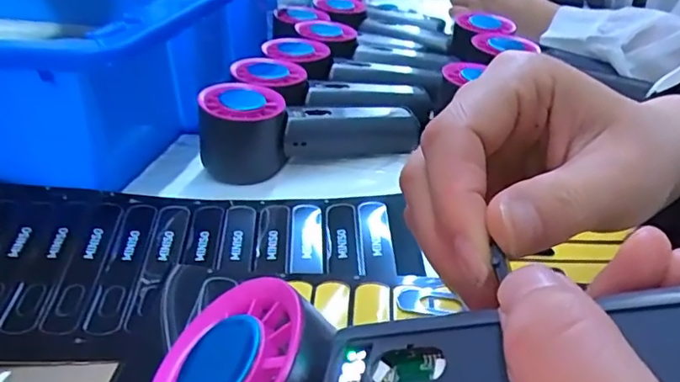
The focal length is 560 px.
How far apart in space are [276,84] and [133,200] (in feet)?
0.435

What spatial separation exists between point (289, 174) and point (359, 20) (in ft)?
0.850

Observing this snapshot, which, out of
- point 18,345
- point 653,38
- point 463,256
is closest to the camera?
point 463,256

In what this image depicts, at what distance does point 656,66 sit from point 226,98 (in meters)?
0.363

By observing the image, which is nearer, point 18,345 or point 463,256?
point 463,256

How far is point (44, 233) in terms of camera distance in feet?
1.018

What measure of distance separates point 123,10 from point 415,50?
397 millimetres

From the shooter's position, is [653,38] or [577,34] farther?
[577,34]

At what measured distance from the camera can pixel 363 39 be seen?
534mm

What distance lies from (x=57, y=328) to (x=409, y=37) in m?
0.420

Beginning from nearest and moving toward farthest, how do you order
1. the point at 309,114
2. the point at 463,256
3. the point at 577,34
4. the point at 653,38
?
the point at 463,256
the point at 309,114
the point at 653,38
the point at 577,34

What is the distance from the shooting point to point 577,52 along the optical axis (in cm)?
50.3

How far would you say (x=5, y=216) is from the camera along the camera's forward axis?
0.316 metres

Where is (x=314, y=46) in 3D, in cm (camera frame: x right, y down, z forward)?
(-2.2, -12.3, 47.5)

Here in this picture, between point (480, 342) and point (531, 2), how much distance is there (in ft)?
1.790

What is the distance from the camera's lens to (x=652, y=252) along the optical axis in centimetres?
12.3

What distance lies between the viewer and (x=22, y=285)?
28.3 centimetres

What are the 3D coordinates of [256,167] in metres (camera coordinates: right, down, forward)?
(-0.058, -0.016, 0.388)

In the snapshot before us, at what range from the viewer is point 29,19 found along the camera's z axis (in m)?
0.717

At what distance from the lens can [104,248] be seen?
30.6 cm

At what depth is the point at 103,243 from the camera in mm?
307

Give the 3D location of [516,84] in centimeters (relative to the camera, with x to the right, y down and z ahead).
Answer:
(5.1, -3.1, 16.2)

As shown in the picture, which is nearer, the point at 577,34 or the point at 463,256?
the point at 463,256
